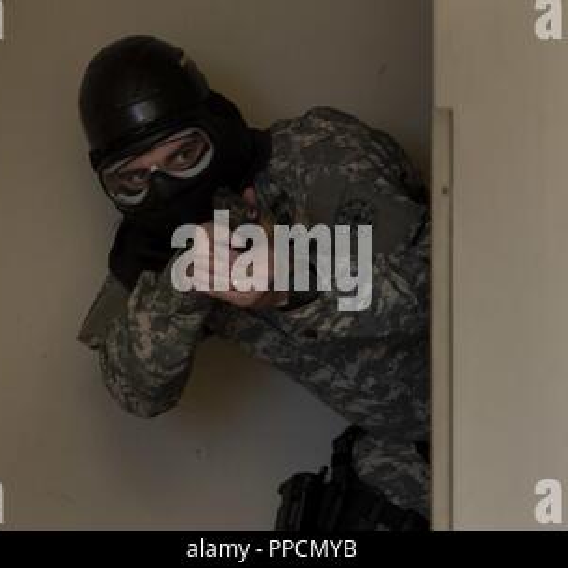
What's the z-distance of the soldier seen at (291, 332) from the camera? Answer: 8.1 ft.
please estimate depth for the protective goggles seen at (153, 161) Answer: 8.3 ft.
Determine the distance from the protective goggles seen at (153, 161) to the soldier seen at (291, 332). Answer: 1.1 ft.
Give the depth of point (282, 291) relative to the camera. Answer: 7.7 ft.
